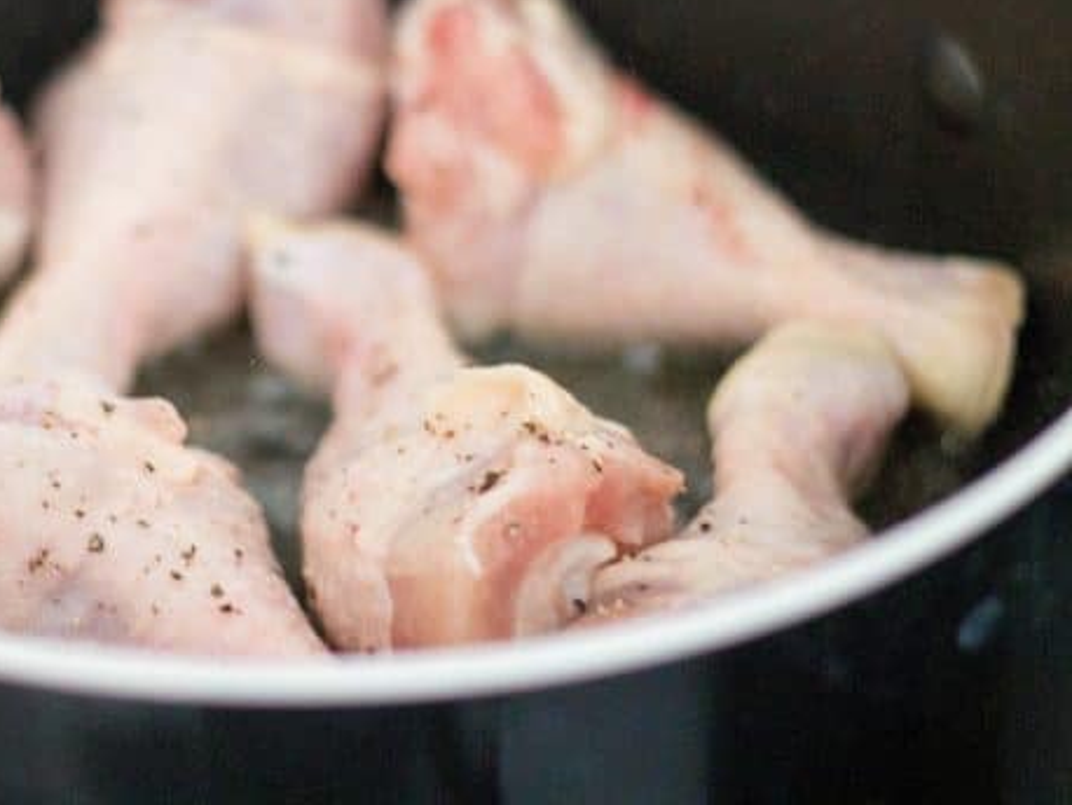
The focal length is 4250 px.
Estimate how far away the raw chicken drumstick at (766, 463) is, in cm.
71.9
